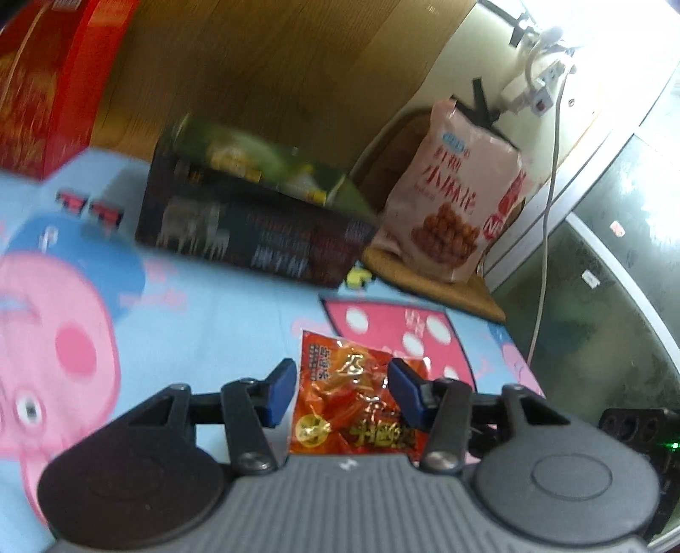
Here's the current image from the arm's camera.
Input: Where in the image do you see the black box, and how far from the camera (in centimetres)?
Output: column 251, row 221, 23.3 centimeters
